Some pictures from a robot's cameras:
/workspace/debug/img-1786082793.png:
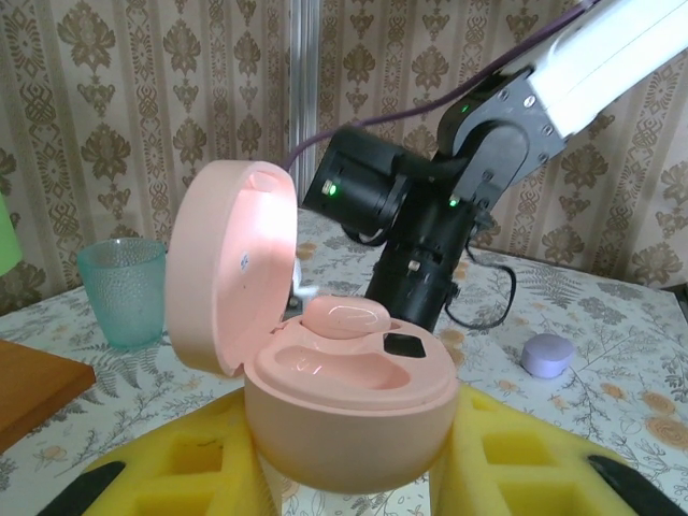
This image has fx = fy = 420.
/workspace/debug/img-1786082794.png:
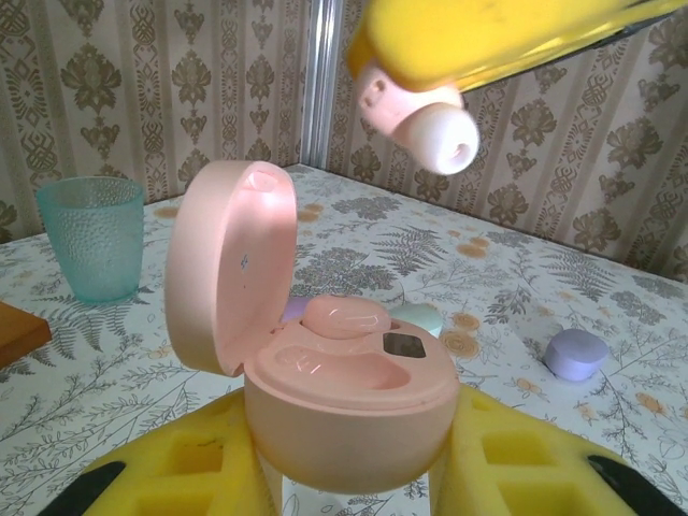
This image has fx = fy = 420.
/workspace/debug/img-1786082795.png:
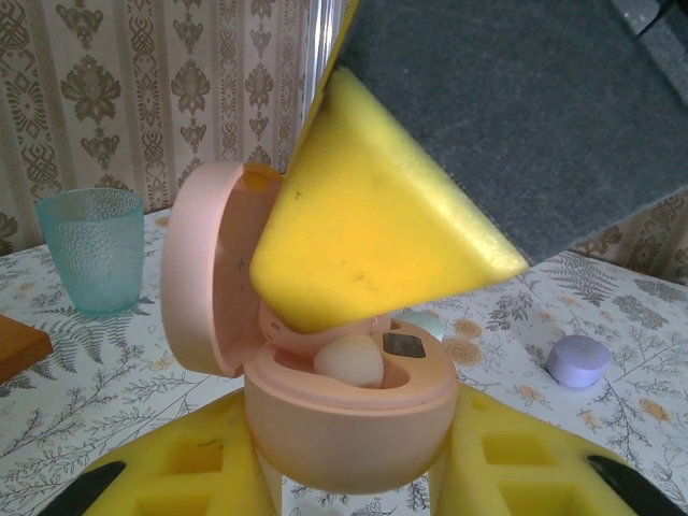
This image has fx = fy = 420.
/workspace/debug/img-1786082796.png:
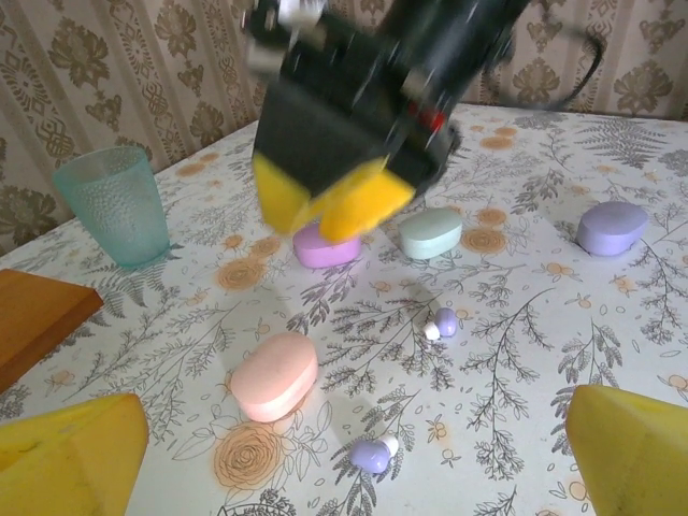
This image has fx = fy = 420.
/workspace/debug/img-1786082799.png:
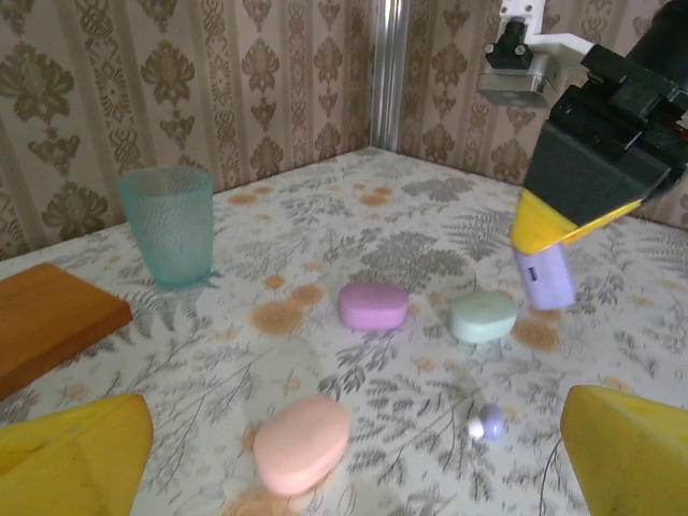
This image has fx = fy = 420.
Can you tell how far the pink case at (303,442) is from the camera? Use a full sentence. In camera coordinates, the pink case at (303,442) has a depth of 229 mm.
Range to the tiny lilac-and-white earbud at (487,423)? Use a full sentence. Seen from the camera, the tiny lilac-and-white earbud at (487,423) lies at a depth of 261 mm.
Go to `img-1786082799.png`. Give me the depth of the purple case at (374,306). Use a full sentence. Judging by eye, the purple case at (374,306) is 338 mm from the camera.
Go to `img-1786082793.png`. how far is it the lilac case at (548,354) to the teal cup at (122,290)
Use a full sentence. Taking depth into account, the lilac case at (548,354) and the teal cup at (122,290) are 416 mm apart.
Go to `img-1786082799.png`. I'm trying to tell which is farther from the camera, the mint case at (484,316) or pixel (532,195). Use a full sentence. Seen from the camera, of the mint case at (484,316) and pixel (532,195) the further one is the mint case at (484,316).
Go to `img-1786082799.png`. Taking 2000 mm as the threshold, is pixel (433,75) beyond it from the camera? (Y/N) N
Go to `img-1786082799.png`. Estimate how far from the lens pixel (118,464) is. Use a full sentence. The camera sees pixel (118,464) at a depth of 81 mm.
